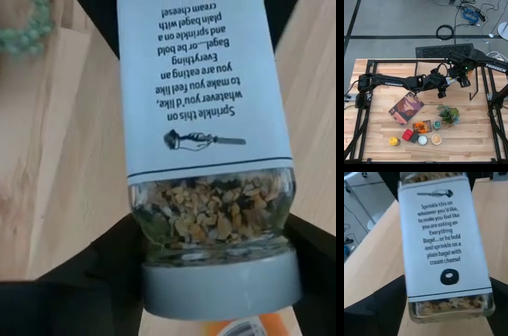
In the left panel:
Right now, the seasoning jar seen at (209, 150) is 42 millimetres from the gripper tips.
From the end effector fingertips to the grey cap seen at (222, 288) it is 41 millimetres.
